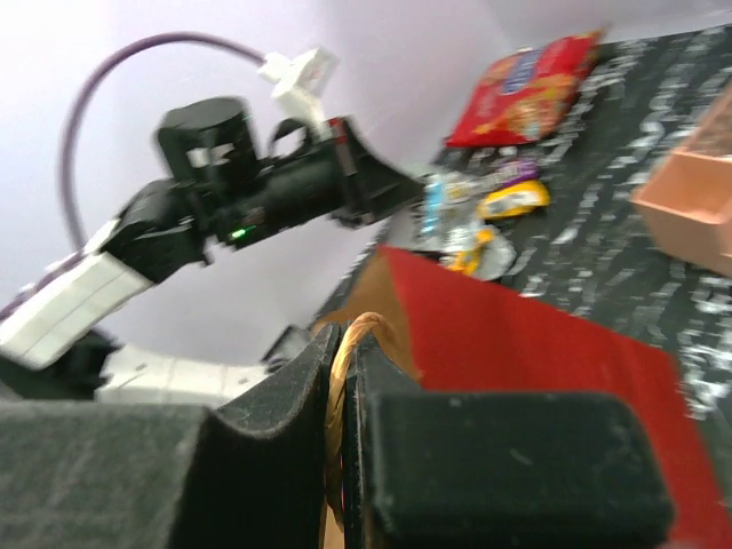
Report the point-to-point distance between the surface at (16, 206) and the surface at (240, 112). 524 mm
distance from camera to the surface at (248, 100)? 738 mm
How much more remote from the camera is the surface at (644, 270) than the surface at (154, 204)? 117 mm
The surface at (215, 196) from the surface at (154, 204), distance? 55 mm
